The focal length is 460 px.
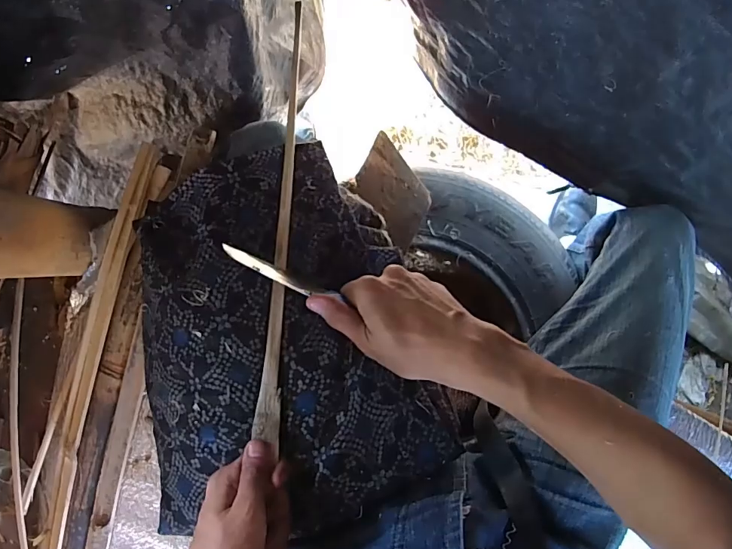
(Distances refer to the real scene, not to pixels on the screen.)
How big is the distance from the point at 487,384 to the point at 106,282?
15.56 inches

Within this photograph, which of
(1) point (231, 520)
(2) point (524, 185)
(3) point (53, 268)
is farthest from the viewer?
(2) point (524, 185)

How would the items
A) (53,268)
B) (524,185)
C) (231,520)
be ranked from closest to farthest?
(231,520) → (53,268) → (524,185)

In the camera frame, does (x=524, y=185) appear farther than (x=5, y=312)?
Yes

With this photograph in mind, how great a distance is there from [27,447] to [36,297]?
20.9 cm

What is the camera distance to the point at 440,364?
317 mm

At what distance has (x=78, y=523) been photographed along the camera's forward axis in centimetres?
43.9

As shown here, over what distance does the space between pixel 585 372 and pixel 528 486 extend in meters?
0.119

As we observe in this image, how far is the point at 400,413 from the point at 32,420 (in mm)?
488

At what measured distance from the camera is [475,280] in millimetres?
783

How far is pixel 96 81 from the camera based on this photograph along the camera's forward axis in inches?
20.43

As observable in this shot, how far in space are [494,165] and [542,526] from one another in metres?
0.867

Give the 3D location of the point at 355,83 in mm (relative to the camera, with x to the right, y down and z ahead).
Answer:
(-8, -434, 992)

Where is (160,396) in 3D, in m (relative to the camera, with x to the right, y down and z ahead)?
(-0.176, 0.105, 0.362)

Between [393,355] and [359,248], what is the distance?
4.42 inches

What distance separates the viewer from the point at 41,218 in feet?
1.068

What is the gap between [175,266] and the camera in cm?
36.6

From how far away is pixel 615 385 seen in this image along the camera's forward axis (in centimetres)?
37.0

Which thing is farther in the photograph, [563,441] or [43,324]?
[43,324]

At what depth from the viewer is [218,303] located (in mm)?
350

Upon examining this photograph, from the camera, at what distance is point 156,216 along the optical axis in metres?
0.392

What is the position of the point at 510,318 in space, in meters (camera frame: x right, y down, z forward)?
(0.242, 0.067, 0.741)
